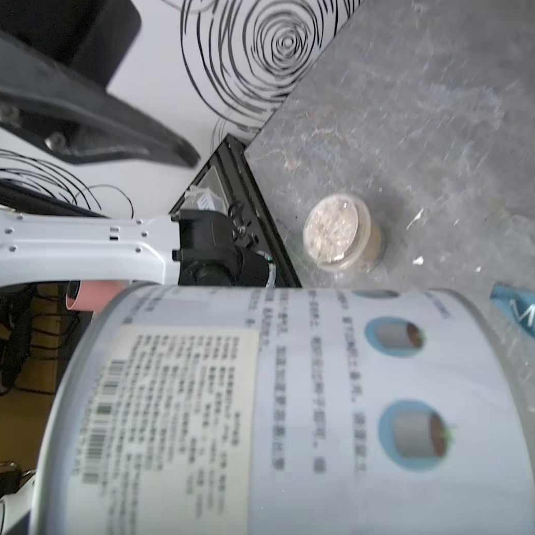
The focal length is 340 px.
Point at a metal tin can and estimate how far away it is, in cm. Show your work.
Location: (280, 425)
Opposite edges: (47, 423), (524, 423)
Size in pixels = 524 - 47 = 477 px
Physical size ≈ 8.3 cm
Distance from the camera = focal length · physical size / size in pixels = 340 · 8.3 / 477 = 5.9 cm
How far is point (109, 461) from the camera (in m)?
0.06
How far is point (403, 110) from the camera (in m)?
0.42
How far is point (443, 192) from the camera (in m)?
0.36
